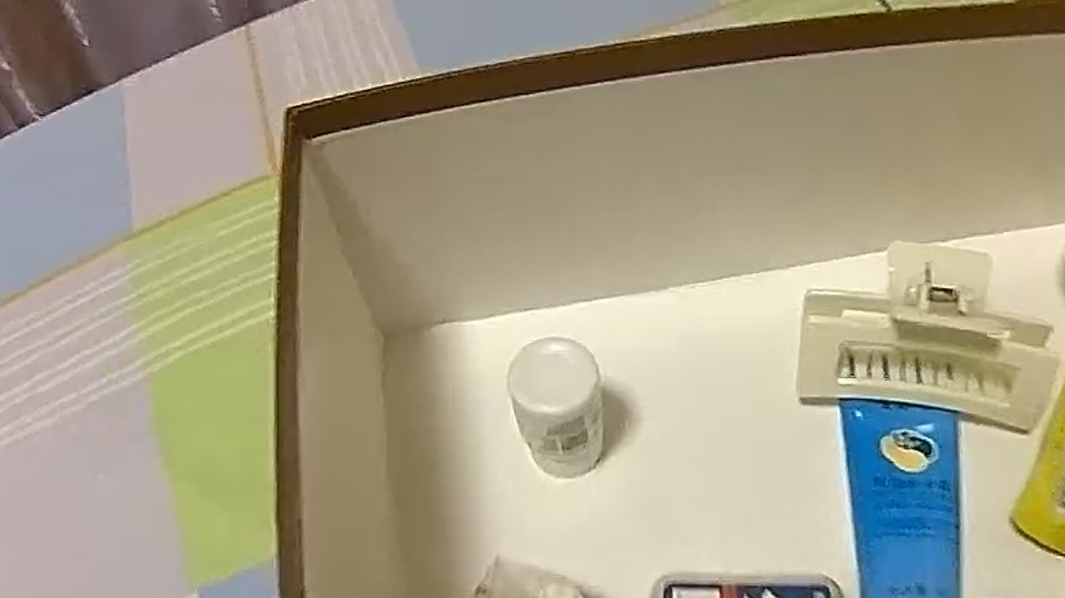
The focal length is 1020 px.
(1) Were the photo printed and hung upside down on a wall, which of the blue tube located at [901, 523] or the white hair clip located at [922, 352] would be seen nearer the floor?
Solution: the white hair clip
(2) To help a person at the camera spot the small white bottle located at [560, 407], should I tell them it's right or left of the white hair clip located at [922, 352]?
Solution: left
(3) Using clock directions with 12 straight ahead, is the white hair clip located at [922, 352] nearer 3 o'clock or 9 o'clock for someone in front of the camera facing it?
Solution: 9 o'clock
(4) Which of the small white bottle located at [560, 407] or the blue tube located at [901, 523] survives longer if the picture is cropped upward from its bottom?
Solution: the small white bottle
